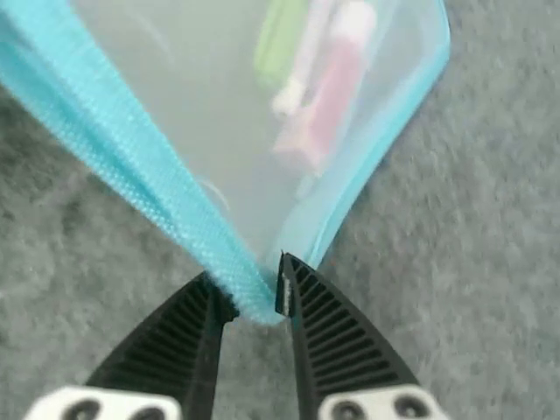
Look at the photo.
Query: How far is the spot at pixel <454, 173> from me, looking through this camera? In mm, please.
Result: 227
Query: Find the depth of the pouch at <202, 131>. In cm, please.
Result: 17.1
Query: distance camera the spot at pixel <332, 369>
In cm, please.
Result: 8.8
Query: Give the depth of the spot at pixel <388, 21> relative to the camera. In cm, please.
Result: 21.5
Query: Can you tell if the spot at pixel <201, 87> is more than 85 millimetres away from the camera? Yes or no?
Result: yes
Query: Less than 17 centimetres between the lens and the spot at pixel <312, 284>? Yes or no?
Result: yes
